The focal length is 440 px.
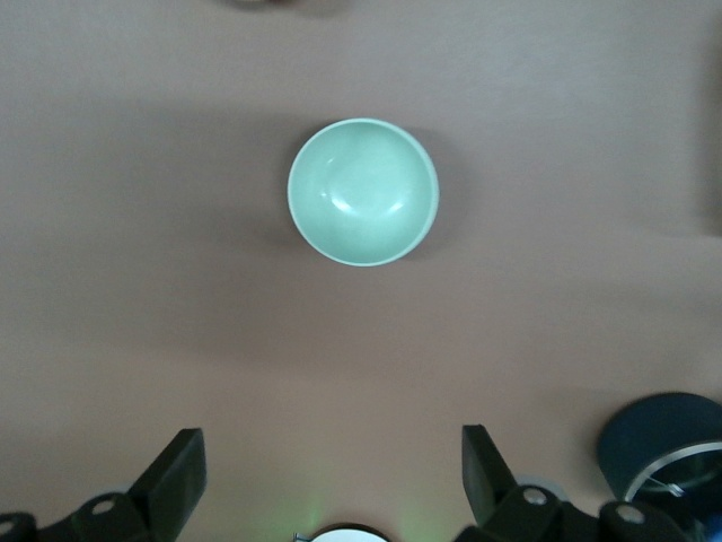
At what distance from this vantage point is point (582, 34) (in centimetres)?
37.0

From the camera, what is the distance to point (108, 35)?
16.10 inches

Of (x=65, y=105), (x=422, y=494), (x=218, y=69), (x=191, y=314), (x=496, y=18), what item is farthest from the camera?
(x=422, y=494)

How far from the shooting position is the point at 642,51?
1.216 ft

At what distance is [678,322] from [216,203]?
0.511 meters

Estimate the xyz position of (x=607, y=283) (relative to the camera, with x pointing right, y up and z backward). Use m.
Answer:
(0.255, -0.012, -0.455)

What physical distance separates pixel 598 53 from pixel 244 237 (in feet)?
1.248

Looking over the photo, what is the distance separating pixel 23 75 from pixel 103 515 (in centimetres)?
50.2

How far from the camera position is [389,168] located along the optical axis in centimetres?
41.6

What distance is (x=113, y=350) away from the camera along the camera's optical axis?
0.555 m

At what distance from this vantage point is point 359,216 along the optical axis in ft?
1.435

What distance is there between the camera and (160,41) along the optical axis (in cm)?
40.6

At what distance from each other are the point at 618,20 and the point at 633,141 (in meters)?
0.103

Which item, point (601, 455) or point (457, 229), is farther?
point (601, 455)

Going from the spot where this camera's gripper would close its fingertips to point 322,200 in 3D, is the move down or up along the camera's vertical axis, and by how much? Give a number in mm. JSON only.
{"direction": "up", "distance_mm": 130}

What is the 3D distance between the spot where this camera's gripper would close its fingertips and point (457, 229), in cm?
32.2

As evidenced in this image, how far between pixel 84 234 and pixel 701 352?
0.702 m

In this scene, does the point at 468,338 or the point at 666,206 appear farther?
the point at 468,338

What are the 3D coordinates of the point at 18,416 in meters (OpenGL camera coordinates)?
(-0.493, -0.205, -0.618)

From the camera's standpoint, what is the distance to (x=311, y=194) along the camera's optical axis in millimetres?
419

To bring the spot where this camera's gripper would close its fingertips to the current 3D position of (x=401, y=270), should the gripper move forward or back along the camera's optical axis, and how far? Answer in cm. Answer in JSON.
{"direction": "forward", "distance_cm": 31.0}

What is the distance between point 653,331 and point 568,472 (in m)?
0.221

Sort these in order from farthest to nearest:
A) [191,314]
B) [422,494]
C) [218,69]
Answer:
1. [422,494]
2. [191,314]
3. [218,69]

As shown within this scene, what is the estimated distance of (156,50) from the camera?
0.410 meters

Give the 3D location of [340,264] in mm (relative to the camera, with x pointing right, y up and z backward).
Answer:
(-26, 9, -478)

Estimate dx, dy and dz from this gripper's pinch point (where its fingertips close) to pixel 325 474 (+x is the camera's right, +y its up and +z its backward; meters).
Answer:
(-0.043, -0.220, -0.439)

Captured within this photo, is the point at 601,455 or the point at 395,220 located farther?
the point at 601,455
